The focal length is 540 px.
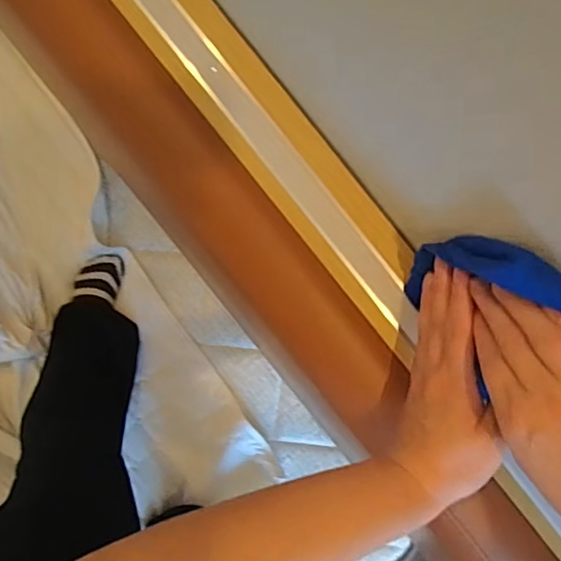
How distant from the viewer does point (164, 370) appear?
1063 millimetres

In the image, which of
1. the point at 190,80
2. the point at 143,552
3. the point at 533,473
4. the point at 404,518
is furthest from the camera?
the point at 190,80

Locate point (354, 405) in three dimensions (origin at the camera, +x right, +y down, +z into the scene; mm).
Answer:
(58, 102, 442)

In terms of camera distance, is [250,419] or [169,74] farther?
[250,419]

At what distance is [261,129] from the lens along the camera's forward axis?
0.447 m

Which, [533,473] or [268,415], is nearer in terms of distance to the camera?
[533,473]

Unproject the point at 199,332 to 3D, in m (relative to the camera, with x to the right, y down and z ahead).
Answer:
(-0.164, 0.106, 1.073)

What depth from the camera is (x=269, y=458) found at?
3.478ft

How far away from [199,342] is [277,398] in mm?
193

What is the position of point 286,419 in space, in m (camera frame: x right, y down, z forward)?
(0.009, 0.283, 1.086)

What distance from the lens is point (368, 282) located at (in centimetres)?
44.9

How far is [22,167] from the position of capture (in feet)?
3.422

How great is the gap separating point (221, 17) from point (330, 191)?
0.536ft

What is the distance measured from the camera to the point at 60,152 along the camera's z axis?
1.060 m

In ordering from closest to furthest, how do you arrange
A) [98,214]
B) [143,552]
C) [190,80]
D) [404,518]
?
[143,552] → [404,518] → [190,80] → [98,214]

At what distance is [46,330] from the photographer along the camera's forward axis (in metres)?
1.048

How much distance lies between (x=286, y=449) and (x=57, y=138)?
2.526ft

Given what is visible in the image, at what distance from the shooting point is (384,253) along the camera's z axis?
45.1 cm

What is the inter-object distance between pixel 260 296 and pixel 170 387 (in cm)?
66.9

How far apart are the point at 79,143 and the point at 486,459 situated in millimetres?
967

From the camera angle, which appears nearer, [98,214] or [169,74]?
[169,74]

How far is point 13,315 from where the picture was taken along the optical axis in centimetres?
101.3

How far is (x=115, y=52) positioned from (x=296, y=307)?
0.845ft
